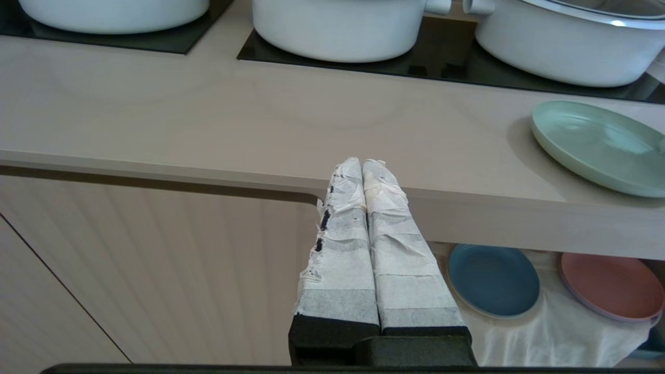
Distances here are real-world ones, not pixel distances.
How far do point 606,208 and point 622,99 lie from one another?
330 mm

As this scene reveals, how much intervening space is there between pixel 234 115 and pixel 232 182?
0.366 ft

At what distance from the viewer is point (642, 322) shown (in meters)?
0.699

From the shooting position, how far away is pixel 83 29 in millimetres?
547

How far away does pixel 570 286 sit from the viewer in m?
0.741

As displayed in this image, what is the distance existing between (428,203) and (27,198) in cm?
46.5

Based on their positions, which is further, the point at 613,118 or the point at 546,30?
the point at 546,30

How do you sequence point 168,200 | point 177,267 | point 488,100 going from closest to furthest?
point 168,200
point 177,267
point 488,100

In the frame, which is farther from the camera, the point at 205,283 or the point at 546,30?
the point at 546,30

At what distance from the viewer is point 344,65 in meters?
0.570

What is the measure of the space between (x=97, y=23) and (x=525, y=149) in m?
0.676

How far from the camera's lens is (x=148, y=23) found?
0.567 metres

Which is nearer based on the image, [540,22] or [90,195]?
[90,195]

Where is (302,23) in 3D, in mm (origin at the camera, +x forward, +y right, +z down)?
(527, -50, -261)

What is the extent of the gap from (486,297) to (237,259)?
541 millimetres

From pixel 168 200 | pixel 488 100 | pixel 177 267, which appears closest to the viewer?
pixel 168 200

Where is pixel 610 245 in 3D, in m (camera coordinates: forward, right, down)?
(0.436, 0.357, 0.072)

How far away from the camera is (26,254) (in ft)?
1.523

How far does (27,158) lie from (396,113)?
0.439 m

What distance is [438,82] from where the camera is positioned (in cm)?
56.2

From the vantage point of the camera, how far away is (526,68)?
1.986 ft

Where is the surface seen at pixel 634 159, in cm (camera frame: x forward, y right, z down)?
(45.4, 40.4, -4.1)

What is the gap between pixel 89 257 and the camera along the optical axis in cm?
46.4
